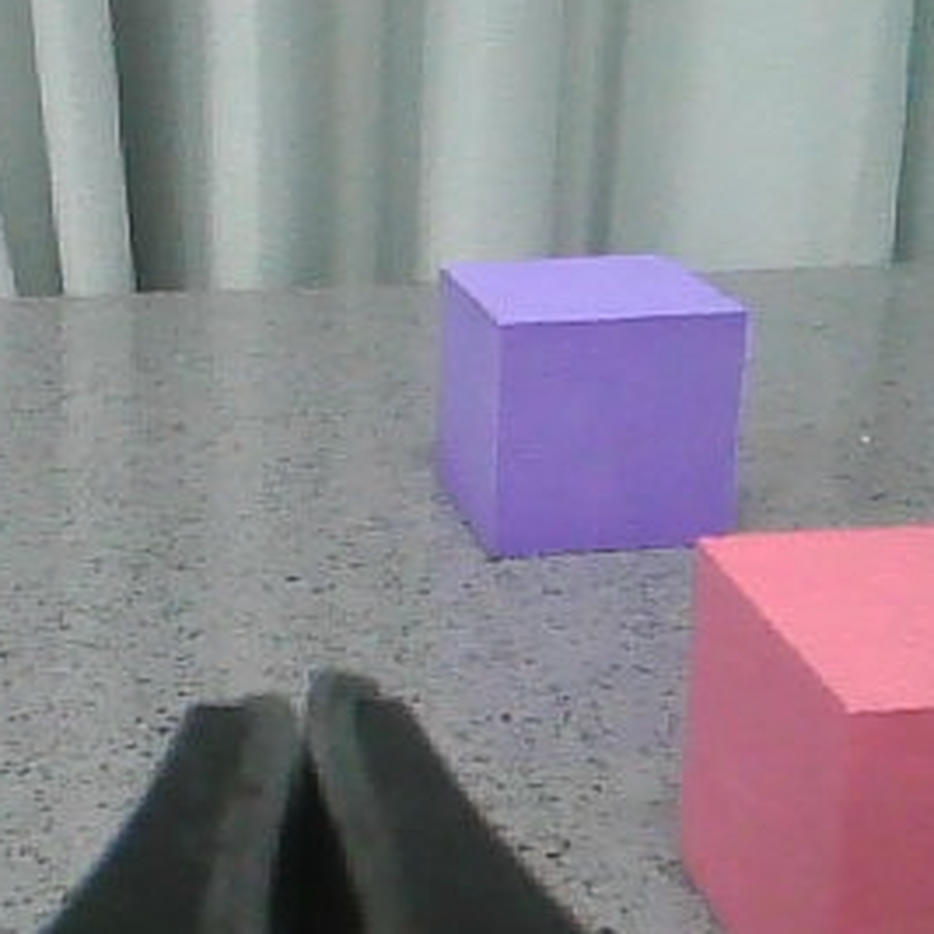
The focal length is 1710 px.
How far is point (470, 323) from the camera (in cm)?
42.4
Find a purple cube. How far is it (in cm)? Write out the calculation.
Pixel: (589, 372)
Edges: (439, 405), (739, 405)
Size in pixels = 739 - 439 = 300 px
Real size ≈ 7.7 cm
Distance from the camera = focal length · real size / size in pixels = 1710 · 7.7 / 300 = 43.9 cm
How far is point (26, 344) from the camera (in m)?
0.591
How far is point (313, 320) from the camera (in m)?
0.622
